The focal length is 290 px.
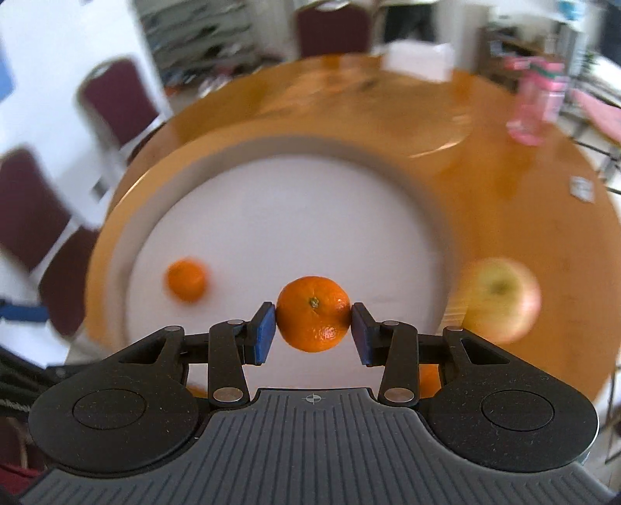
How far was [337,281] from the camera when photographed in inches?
10.95

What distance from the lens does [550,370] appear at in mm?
207

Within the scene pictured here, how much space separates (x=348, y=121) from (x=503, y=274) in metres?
0.31

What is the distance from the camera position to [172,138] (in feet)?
1.69

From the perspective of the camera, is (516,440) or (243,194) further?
(243,194)

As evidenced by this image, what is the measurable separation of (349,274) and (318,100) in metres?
0.33

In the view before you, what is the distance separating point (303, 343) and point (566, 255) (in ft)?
1.24

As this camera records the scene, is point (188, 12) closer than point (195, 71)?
Yes

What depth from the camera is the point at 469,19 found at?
1.75m

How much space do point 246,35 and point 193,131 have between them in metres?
2.65

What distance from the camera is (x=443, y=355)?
0.08 m

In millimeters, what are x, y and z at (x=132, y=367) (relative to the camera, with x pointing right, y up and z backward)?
(-49, -32, -61)

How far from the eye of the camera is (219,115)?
54.9 cm

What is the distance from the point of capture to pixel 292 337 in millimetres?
130

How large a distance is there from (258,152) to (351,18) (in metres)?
1.07

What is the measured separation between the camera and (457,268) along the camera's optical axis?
0.671 ft

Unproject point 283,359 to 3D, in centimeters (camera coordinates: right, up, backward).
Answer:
(-3.0, -9.8, -23.8)

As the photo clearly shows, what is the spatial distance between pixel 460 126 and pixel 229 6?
9.324 feet

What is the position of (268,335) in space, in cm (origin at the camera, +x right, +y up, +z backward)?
(-2.0, -3.7, -11.5)

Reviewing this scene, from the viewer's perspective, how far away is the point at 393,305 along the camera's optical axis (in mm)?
257

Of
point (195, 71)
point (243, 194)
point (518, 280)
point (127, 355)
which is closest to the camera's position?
point (127, 355)

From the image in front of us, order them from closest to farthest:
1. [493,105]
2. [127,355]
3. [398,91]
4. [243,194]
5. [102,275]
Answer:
[127,355], [102,275], [243,194], [398,91], [493,105]

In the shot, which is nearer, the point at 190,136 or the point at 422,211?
the point at 422,211
